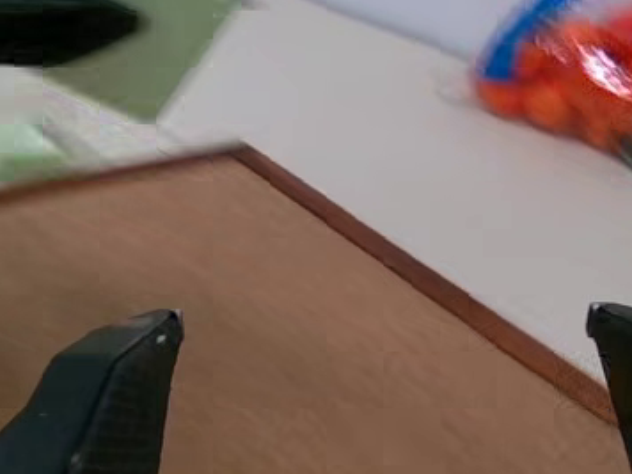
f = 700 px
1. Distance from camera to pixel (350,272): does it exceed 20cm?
yes
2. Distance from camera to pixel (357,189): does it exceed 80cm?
no
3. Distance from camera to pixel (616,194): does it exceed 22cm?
yes
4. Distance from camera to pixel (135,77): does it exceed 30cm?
no
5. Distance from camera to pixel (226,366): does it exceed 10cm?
yes
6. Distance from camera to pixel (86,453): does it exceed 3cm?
yes
